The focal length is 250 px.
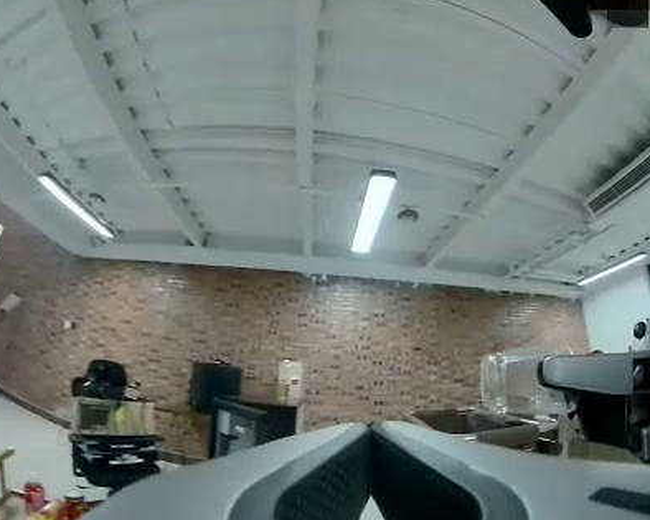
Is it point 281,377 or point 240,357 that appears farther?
point 240,357

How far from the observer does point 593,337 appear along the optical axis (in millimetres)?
3588

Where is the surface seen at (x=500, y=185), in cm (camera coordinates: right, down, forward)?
(190.3, -90.2, 231.1)

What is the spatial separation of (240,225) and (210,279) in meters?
1.049

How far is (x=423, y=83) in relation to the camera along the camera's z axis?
1.781 metres

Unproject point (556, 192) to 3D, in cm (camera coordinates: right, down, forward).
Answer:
(296.1, -102.7, 237.7)

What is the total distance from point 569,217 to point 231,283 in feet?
18.141

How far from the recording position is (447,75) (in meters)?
1.660

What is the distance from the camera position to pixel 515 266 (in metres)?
3.989

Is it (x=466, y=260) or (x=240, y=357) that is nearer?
(x=240, y=357)

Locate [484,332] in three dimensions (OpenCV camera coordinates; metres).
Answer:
(2.907, 1.306, 3.814)

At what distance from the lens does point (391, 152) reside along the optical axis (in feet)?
8.241

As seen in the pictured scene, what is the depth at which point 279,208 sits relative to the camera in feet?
11.929

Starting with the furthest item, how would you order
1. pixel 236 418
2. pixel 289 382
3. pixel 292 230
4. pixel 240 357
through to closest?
pixel 292 230
pixel 240 357
pixel 289 382
pixel 236 418

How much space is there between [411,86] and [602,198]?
102.18 inches

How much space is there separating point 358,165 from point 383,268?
2.033 meters

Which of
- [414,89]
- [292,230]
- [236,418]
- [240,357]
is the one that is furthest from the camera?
[292,230]

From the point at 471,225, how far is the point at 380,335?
2196 mm

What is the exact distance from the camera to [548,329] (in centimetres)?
384.4

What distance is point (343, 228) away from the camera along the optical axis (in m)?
3.959

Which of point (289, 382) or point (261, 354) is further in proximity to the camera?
point (261, 354)

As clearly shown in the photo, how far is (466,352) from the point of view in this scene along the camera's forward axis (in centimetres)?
365.4

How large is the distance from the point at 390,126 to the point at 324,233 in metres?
2.170
